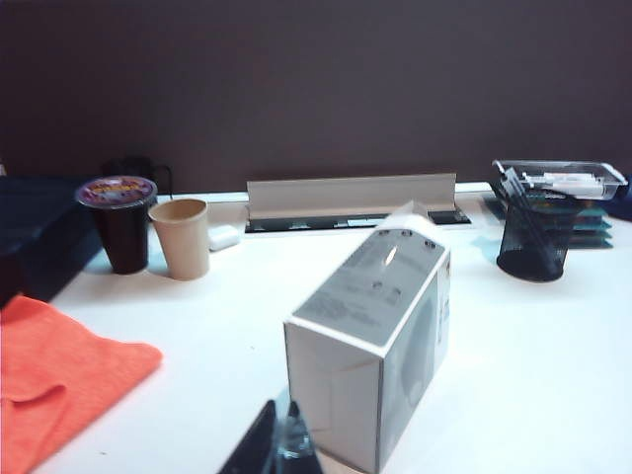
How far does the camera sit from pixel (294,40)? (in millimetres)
~704 mm.
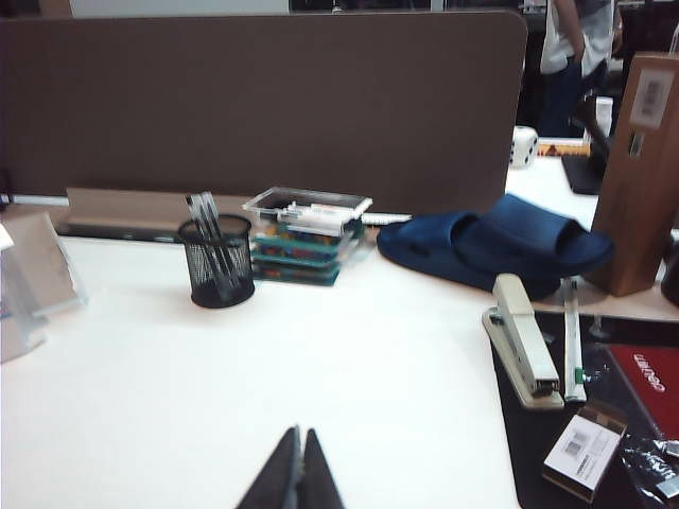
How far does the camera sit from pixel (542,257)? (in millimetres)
~585 mm.
